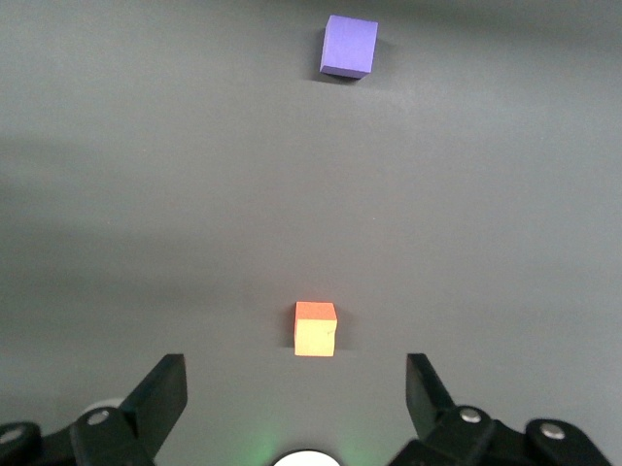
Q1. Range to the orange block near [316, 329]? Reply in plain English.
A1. Along the camera's viewing axis, the orange block near [316, 329] is 57 cm out.

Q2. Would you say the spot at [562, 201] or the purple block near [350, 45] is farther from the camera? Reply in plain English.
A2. Comparing the purple block near [350, 45] and the spot at [562, 201], the more distant object is the spot at [562, 201].

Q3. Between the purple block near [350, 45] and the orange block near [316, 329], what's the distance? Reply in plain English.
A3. Measured in 3D, the distance from the purple block near [350, 45] to the orange block near [316, 329] is 40 cm.

